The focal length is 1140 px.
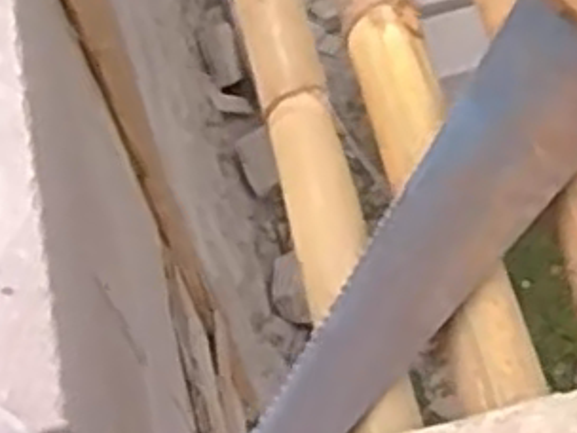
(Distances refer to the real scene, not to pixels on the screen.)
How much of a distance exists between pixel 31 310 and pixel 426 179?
35.1cm

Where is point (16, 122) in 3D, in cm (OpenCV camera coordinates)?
(-24.3, -8.4, 103.1)

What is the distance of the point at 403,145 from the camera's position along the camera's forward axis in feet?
2.653

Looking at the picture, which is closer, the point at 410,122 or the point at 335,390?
the point at 335,390

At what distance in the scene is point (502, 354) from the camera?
0.697 metres

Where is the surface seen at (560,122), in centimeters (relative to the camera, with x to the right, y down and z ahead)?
(17.9, -6.2, 75.0)

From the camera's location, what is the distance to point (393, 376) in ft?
2.255

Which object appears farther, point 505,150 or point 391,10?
point 391,10

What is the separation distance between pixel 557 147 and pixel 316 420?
0.240 m

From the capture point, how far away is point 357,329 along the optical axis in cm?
69.7

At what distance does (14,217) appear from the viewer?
970 mm

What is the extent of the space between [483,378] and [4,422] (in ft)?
1.232

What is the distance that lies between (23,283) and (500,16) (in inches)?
17.03

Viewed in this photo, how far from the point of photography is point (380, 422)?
26.72 inches

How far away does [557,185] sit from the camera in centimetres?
73.4

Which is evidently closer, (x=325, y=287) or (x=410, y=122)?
(x=325, y=287)

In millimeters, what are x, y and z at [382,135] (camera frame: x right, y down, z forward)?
(68, -58, 820)

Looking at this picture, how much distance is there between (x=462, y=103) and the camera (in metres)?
0.780

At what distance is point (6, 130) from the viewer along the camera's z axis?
1.024 metres

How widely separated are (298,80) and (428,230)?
16.7 cm

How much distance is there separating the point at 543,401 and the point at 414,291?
10.3cm
